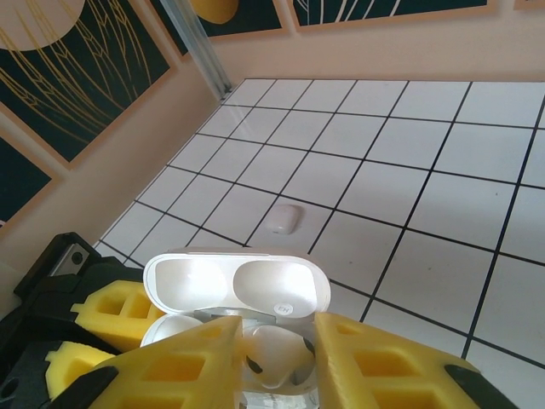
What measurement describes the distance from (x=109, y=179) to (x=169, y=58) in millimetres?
306

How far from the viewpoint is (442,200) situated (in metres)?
0.423

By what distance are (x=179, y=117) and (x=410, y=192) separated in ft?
1.903

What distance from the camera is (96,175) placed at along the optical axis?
0.683 meters

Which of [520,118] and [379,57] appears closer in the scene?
[520,118]

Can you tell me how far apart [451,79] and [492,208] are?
10.80 inches

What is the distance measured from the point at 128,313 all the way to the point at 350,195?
0.400 m

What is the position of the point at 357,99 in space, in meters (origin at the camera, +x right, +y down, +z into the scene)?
(0.156, -0.199, 0.615)

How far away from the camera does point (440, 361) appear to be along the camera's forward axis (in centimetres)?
6.4

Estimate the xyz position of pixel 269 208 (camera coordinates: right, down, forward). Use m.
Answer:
(-0.004, 0.000, 0.527)

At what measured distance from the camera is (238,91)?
80.3cm

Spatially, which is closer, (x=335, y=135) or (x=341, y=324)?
(x=341, y=324)

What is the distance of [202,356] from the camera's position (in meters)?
0.069

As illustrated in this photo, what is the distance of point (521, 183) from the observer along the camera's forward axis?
1.308 feet

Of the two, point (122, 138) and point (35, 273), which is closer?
point (35, 273)

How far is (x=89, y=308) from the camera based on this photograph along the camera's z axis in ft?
0.407

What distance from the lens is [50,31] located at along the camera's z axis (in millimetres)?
576

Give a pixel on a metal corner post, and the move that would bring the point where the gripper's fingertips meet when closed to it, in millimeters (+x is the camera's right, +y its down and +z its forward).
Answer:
(197, 47), offset (-178, -415, 699)
